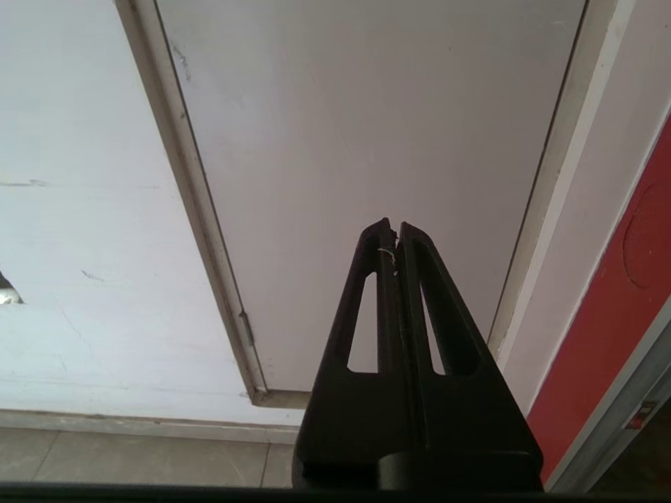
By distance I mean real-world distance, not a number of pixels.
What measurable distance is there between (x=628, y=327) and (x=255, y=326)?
0.675 m

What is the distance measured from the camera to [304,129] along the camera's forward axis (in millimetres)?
644

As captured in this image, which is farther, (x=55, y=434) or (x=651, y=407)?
(x=55, y=434)

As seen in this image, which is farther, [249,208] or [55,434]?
[55,434]

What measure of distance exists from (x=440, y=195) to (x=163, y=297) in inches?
21.67

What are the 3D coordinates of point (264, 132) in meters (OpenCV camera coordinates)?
(-0.101, -0.171, 0.654)

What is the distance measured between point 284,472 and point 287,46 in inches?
40.24

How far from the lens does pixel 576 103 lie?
0.578m

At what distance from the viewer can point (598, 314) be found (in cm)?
69.7

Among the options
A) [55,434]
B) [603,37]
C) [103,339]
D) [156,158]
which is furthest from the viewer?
[55,434]

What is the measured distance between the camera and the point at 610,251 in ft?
2.190

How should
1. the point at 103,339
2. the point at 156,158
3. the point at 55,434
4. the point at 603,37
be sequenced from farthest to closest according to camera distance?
the point at 55,434, the point at 103,339, the point at 156,158, the point at 603,37

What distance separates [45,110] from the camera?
633 mm

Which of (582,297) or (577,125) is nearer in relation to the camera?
(577,125)

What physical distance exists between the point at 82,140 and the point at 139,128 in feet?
0.303

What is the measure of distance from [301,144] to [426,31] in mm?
227

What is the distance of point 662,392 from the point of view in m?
0.615

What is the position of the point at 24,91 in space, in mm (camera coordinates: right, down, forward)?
(-414, -213, 618)

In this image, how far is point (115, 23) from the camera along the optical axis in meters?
0.548

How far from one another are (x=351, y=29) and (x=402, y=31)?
6.2cm

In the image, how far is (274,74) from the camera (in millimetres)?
598

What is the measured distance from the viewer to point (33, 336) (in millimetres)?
1006

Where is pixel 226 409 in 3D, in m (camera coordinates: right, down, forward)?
(-0.274, 0.397, 1.149)
